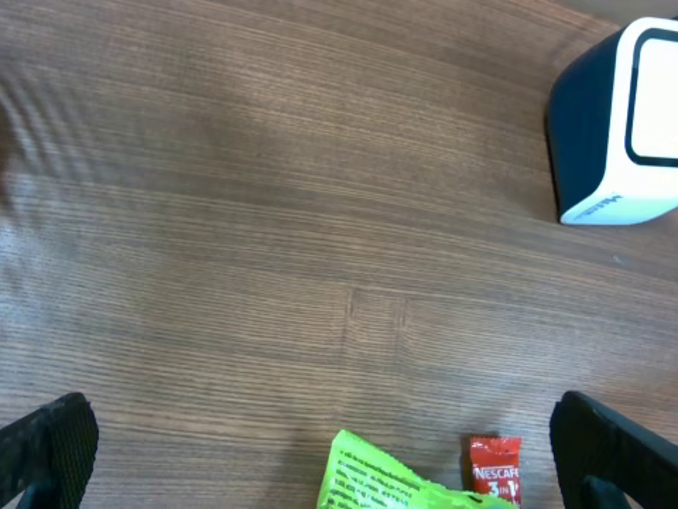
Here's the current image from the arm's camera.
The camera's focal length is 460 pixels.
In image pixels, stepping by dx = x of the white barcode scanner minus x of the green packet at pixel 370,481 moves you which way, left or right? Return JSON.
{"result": "right"}
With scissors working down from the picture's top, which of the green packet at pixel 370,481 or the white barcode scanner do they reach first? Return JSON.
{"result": "the white barcode scanner"}
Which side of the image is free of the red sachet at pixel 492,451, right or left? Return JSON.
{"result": "left"}
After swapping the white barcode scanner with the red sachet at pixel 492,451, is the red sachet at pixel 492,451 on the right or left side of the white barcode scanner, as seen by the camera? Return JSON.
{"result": "right"}
